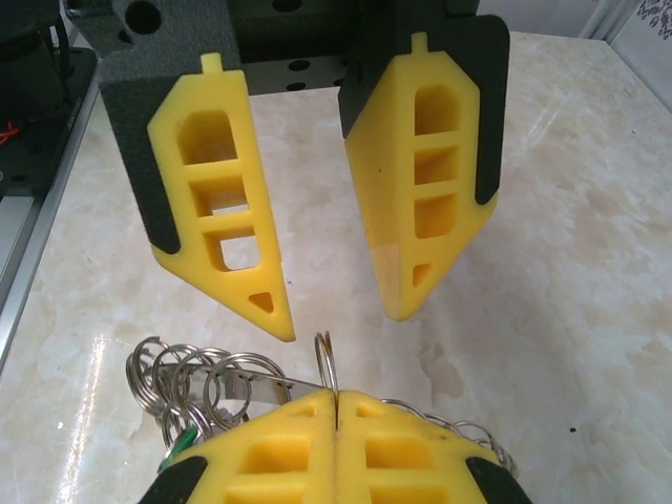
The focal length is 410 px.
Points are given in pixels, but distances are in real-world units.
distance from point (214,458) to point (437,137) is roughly 0.08 m
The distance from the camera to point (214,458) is 0.06 m.
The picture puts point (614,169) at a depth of 0.46 m.
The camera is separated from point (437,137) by 0.09 m.
